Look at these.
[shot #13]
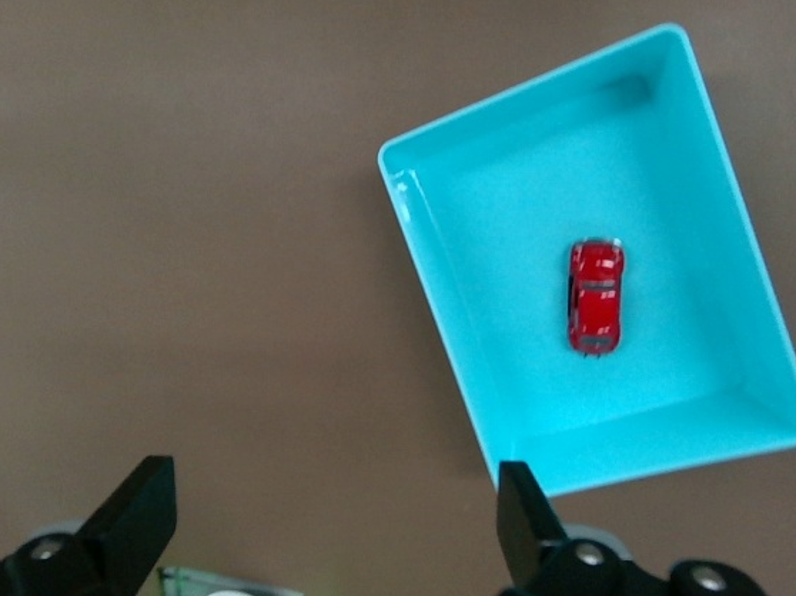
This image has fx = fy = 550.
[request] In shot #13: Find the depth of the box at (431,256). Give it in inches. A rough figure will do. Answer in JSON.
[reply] {"answer_in": 20}
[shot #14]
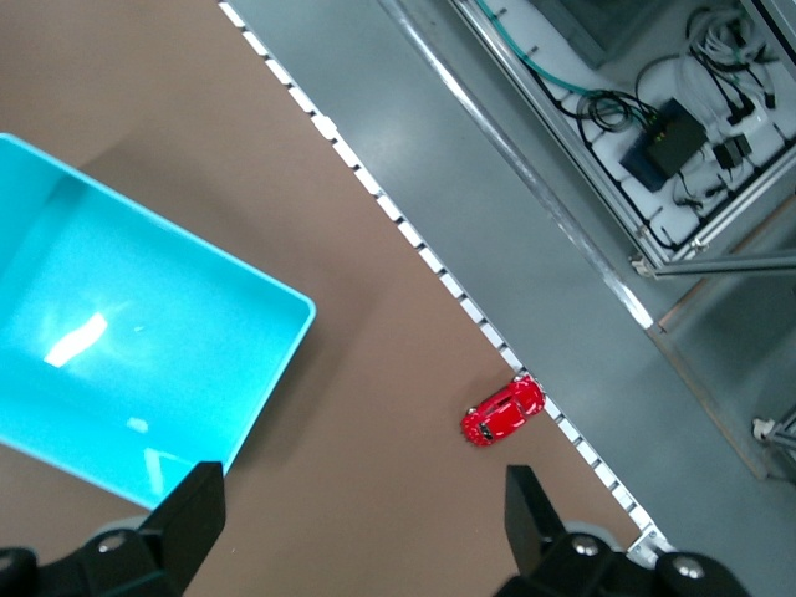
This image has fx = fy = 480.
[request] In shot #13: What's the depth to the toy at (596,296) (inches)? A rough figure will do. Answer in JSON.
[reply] {"answer_in": 19}
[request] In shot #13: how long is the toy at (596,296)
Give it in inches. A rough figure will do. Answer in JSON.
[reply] {"answer_in": 4}
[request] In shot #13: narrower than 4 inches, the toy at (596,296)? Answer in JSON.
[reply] {"answer": true}
